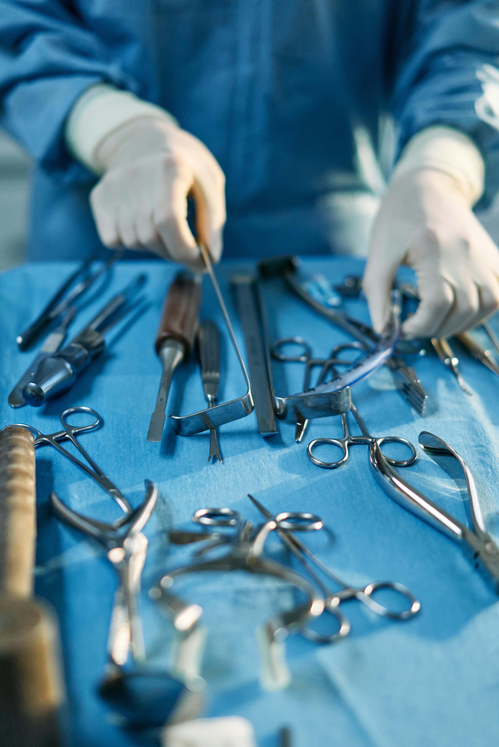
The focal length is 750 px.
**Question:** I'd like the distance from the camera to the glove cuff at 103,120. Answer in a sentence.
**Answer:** The depth of the glove cuff at 103,120 is 690 millimetres.

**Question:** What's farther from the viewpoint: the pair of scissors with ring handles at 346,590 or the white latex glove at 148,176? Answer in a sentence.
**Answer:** Depth comparison of the pair of scissors with ring handles at 346,590 and the white latex glove at 148,176: the farther is the white latex glove.

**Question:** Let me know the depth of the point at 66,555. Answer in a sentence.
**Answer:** The scene depth at the point at 66,555 is 434 millimetres.

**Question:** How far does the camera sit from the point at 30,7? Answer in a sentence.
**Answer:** Along the camera's viewing axis, the point at 30,7 is 721 millimetres out.

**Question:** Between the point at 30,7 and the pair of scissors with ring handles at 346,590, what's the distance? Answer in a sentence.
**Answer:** Measured in 3D, the distance from the point at 30,7 to the pair of scissors with ring handles at 346,590 is 624 millimetres.

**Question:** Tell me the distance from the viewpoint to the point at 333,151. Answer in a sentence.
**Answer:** The distance from the camera to the point at 333,151 comes out to 821 millimetres.

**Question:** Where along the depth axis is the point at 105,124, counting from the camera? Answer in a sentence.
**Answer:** The distance from the camera to the point at 105,124 comes out to 690 millimetres.

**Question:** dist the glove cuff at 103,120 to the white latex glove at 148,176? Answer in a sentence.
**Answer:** The distance from the glove cuff at 103,120 to the white latex glove at 148,176 is 100 millimetres.

